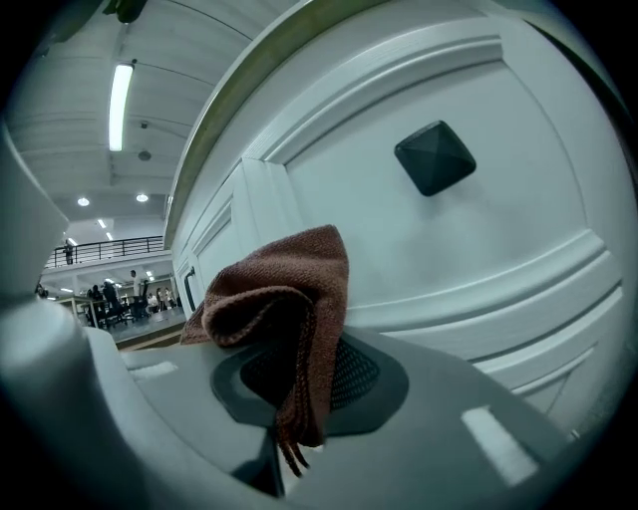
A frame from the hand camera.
Tell me how far into the scene pixel (356, 165) sits, measured from the camera. Answer in centimetres. Use a full sentence.
The range from the camera to pixel (356, 165) is 8.9 cm.
How far into the scene is pixel (281, 169), counting from the camera, in centimetres? Use a full sentence.
The distance from the camera to pixel (281, 169) comes out to 11.8 cm.
If I'm looking through this camera, how far away is pixel (367, 133), in centimetres? Use a full sentence.
Relative to the camera, pixel (367, 133) sits at a depth of 8.2 cm.
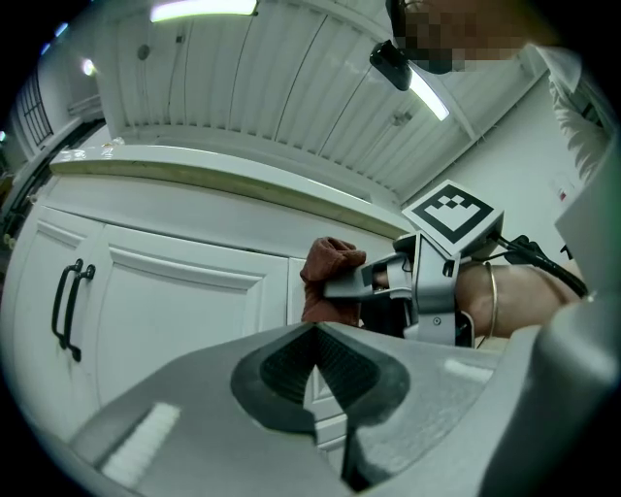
Tell me how far into the scene pixel (217, 202) sits, measured from the camera. Answer in centimetres. Use a full sentence.
The range from the camera to pixel (217, 202) is 19.8 cm.
How far into the scene is pixel (241, 257), counting from the camera, in centimetres? Use a full sentence.
The distance from the camera to pixel (241, 257) comes out to 18.0 cm.
If I'm looking through this camera, how far away is pixel (385, 162), in centimetres? Use a full sentence.
Relative to the camera, pixel (385, 162) sits at a depth of 215.3 cm.
